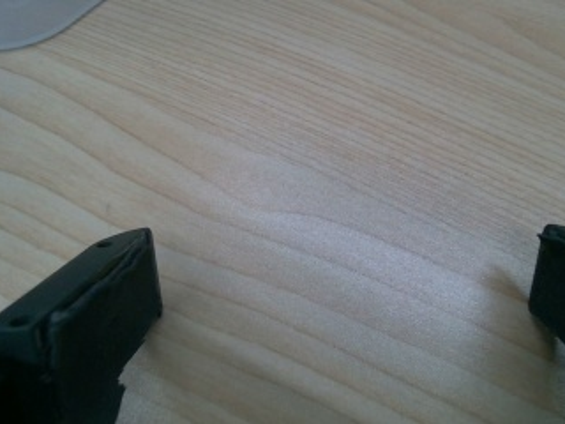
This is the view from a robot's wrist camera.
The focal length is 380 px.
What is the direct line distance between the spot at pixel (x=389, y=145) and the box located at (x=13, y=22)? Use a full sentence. The segment joining the spot at pixel (x=389, y=145) and the box located at (x=13, y=22) has a length of 0.149 m.
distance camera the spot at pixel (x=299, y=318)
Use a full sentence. The spot at pixel (x=299, y=318) is at a depth of 0.094 m.
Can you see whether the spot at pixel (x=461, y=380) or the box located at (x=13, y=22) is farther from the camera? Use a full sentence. When the spot at pixel (x=461, y=380) and the box located at (x=13, y=22) are compared by camera distance, the farther is the box located at (x=13, y=22).
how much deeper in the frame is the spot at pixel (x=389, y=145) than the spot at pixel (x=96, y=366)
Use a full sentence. From the viewpoint, the spot at pixel (x=389, y=145) is farther than the spot at pixel (x=96, y=366) by approximately 0.052 m.
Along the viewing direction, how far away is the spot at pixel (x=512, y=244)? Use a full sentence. The spot at pixel (x=512, y=244) lies at roughly 0.099 m from the camera.
